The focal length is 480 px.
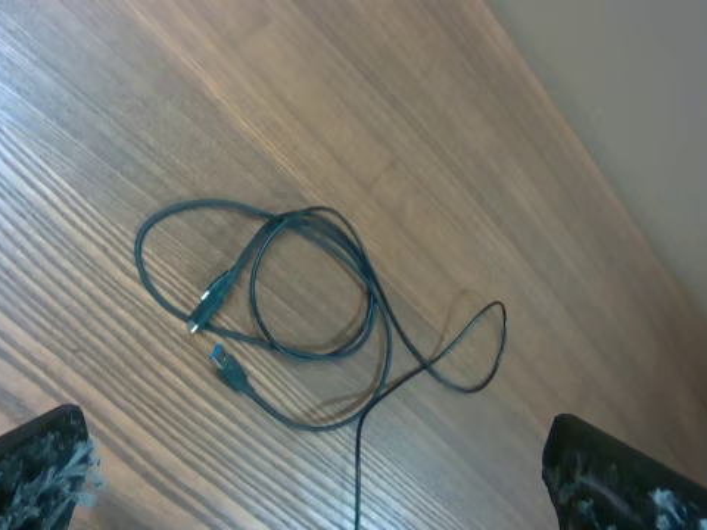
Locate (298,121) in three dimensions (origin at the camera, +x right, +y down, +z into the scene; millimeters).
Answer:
(-47, -121, 403)

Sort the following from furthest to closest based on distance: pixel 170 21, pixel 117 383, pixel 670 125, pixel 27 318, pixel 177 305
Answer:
1. pixel 670 125
2. pixel 170 21
3. pixel 177 305
4. pixel 117 383
5. pixel 27 318

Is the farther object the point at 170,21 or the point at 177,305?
the point at 170,21

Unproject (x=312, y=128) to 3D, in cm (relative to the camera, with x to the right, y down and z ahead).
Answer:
(-3.5, -11.7, 41.0)

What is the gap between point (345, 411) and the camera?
388 millimetres

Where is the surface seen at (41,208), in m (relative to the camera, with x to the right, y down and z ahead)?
(-0.192, -0.035, 0.281)

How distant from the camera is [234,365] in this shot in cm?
33.8

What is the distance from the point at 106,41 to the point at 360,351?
0.986ft

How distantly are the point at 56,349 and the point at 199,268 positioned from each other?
4.05 inches

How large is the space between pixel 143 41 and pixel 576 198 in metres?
0.543

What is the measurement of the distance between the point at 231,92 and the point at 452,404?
1.117 feet

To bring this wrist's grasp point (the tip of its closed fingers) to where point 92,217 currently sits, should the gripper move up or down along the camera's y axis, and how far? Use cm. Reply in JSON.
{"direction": "up", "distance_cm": 6.5}

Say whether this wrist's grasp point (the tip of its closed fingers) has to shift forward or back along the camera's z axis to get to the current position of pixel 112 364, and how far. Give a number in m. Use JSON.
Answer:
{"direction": "forward", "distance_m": 0.198}

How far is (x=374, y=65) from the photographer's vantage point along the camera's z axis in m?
0.464

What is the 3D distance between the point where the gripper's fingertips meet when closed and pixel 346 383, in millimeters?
305

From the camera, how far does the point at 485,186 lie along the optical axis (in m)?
0.535

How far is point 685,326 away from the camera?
77.1 centimetres

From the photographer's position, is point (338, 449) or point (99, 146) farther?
point (338, 449)

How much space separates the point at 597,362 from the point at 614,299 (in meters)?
0.101

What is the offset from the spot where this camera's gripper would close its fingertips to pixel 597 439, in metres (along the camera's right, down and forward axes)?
(0.048, -0.004, -0.012)

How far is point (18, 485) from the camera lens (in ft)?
0.232

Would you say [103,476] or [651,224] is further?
[651,224]

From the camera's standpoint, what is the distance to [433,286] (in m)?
0.467

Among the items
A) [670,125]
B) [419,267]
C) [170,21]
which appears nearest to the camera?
[170,21]

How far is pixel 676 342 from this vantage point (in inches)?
29.40

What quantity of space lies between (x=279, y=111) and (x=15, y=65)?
0.608ft

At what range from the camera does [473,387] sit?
47.9 cm
